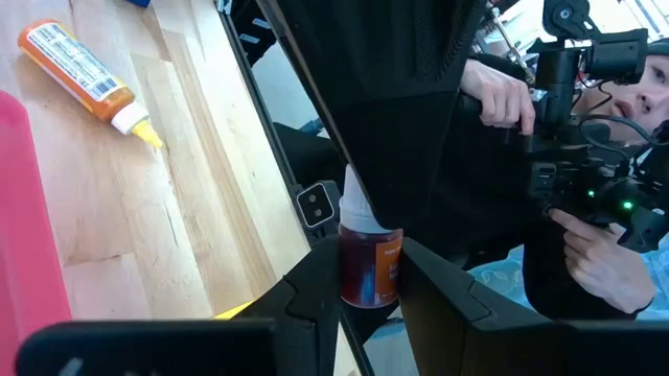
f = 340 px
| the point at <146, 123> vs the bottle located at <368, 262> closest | bottle located at <368, 262> |
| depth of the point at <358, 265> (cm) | 9 |
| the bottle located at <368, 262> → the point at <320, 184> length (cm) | 30 |
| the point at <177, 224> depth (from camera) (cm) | 30 |
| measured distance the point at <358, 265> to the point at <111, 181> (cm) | 26 |
